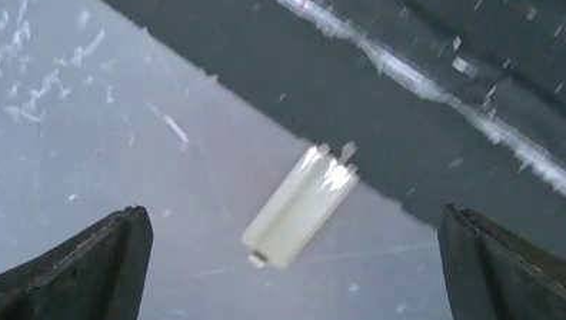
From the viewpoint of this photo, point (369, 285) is 0.270 meters away.
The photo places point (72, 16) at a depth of 0.261 meters.
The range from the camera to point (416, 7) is 0.216 meters.
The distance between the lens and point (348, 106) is 0.236 meters.
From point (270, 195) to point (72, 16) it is 0.113 meters.
